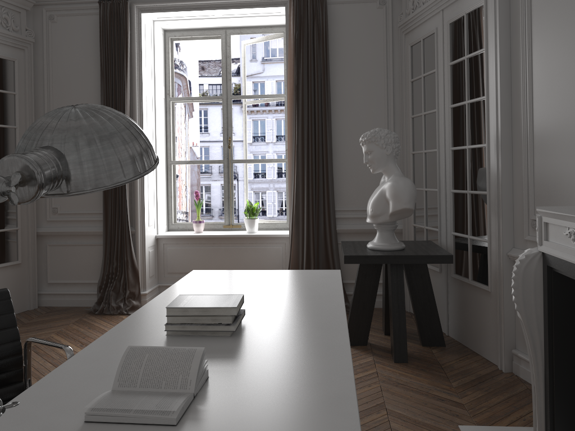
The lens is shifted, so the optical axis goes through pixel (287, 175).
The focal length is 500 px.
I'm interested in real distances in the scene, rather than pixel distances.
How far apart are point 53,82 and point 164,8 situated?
4.56 ft

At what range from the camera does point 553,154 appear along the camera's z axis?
289 cm

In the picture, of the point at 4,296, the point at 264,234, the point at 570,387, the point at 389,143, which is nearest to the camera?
the point at 4,296

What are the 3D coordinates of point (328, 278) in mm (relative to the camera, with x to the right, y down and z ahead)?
(225, 568, 2742)

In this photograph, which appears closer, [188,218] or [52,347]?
[52,347]

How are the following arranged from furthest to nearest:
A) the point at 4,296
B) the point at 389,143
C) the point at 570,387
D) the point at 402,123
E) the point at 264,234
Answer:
1. the point at 264,234
2. the point at 402,123
3. the point at 389,143
4. the point at 570,387
5. the point at 4,296

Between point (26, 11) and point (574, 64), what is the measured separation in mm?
4997

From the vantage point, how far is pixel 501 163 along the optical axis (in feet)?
10.7

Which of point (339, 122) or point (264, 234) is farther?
point (264, 234)

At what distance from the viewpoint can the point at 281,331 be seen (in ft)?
5.96

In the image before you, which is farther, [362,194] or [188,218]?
[188,218]

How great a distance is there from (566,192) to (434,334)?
154cm

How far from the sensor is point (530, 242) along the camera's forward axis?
10.2 ft

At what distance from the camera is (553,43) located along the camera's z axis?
2876mm

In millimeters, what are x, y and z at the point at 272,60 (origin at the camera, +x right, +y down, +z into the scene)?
(-266, -1979, 8543)

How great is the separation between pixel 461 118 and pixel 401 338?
1683 mm

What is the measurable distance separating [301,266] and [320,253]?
229 millimetres

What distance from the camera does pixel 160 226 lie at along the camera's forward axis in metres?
5.53

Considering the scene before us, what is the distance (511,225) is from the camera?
326 cm

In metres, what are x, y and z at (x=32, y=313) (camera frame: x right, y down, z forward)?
(-2.50, 1.36, 4.87)

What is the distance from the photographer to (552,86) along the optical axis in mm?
2894

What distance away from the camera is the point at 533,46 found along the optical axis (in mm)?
3043

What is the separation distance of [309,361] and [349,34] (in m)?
3.96
